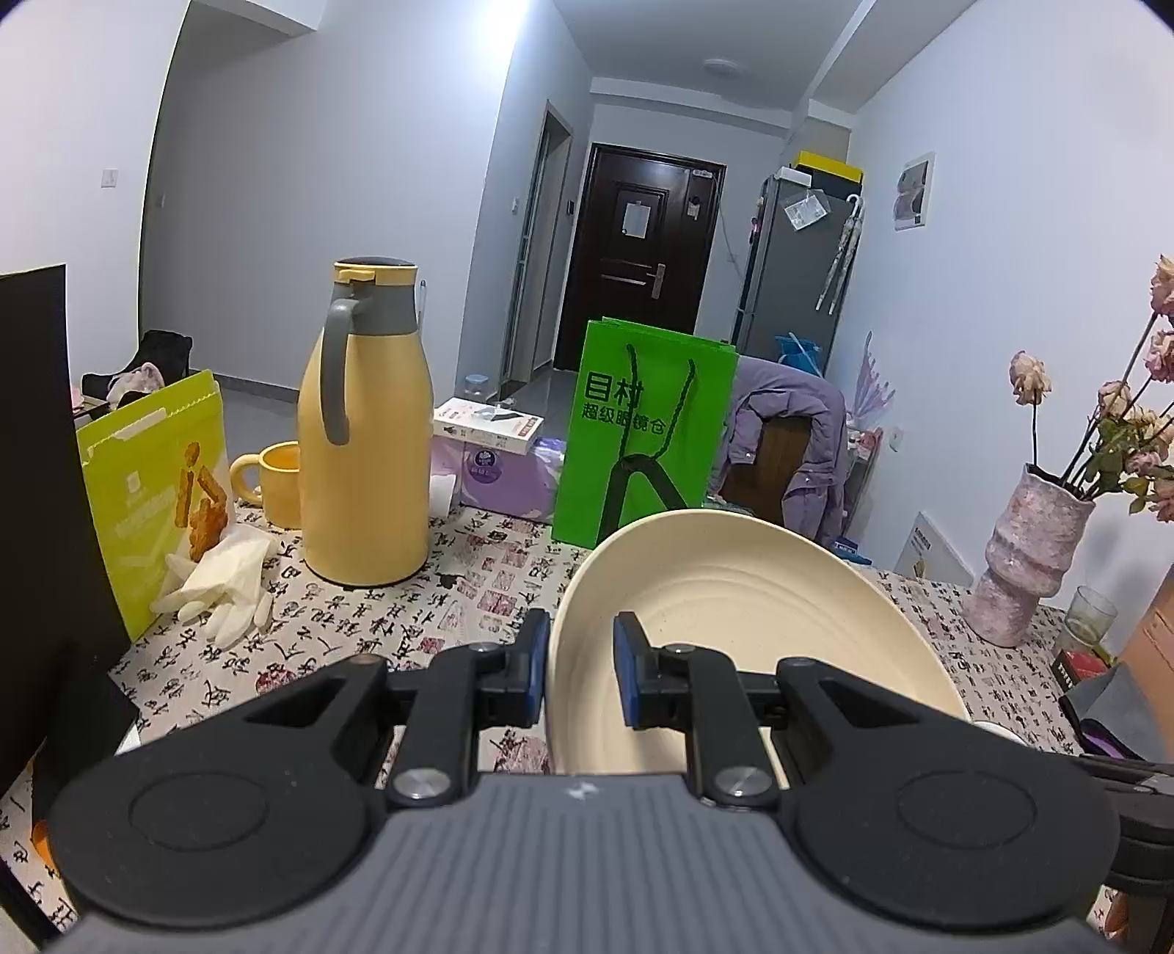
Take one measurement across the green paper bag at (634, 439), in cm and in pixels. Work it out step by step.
True span ≈ 16.8 cm
Endpoints: (569, 426), (714, 455)
Apparent span = √((714 − 569)² + (455 − 426)²) = 148 px
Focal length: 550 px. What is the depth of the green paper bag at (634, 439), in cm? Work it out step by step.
Distance = focal length × true span ÷ apparent span = 550 × 16.8 ÷ 148 = 62.4 cm
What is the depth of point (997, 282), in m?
1.19
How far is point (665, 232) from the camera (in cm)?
438.7
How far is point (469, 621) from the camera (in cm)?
50.6
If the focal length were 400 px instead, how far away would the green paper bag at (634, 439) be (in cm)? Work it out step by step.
Distance = focal length × true span ÷ apparent span = 400 × 16.8 ÷ 148 = 45.4 cm
